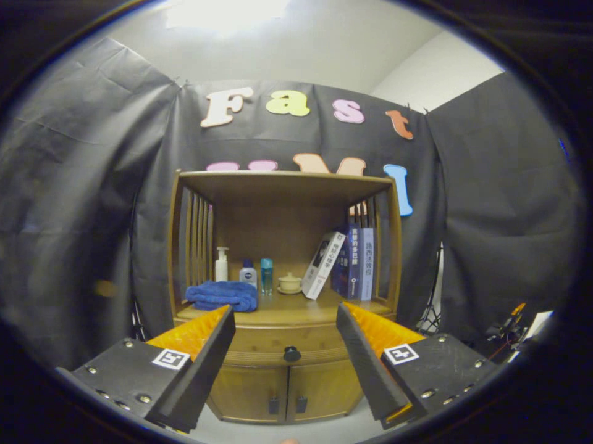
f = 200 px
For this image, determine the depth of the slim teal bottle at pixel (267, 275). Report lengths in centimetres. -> 65.2 cm.
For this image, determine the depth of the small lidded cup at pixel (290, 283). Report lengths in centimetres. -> 63.2 cm.
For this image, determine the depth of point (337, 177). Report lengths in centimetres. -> 47.1 cm.
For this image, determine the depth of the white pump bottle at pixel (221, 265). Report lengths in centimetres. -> 64.5 cm.
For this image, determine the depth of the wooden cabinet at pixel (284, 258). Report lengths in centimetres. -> 75.7 cm.
